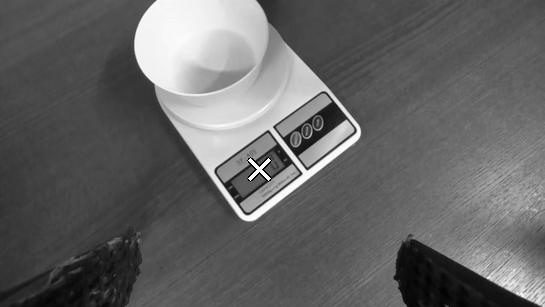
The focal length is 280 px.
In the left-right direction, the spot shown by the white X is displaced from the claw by 1.3 cm to the left.
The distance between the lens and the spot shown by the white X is 27.3 cm.
